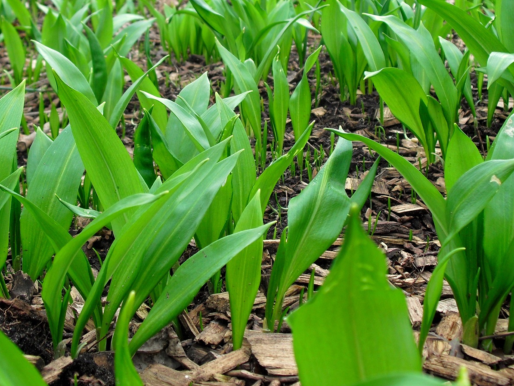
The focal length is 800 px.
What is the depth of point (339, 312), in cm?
36.0
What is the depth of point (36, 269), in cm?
55.5
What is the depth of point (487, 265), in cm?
48.9
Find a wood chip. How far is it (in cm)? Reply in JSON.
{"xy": [472, 368], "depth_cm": 48.2}
